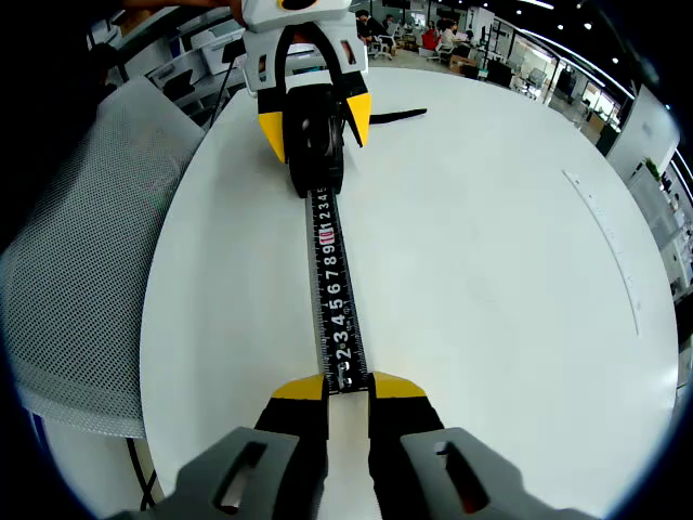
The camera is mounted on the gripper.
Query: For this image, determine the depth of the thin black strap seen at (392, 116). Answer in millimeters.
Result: It's about 250 mm away.
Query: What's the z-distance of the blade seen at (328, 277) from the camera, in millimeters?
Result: About 145 mm.
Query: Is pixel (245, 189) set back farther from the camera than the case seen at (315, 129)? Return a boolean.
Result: True
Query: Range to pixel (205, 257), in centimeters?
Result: It's roughly 16.8 cm from the lens.
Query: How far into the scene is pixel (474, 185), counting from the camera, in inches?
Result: Somewhere near 7.8 in.
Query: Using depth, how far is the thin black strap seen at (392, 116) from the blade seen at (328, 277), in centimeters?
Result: 24.1 cm
